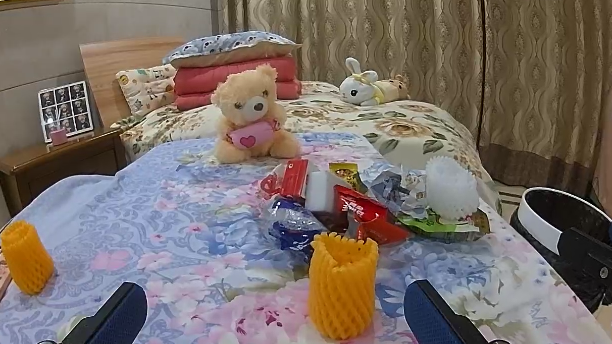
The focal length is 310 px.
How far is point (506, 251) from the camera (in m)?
0.31
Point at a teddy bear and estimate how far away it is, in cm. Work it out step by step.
Position in the image: (250, 120)
Edge pixels: (249, 69), (258, 157)
Apparent size = √((258 − 249)² + (157 − 69)²) = 88 px
Actual size ≈ 18.9 cm
Depth = focal length × actual size / apparent size = 310 × 18.9 / 88 = 66.6 cm
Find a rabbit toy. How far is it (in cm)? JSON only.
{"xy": [368, 84], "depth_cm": 118.7}
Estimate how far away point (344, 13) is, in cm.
172.6
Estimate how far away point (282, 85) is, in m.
1.31
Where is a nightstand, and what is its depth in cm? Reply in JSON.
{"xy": [55, 165], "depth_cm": 96.2}
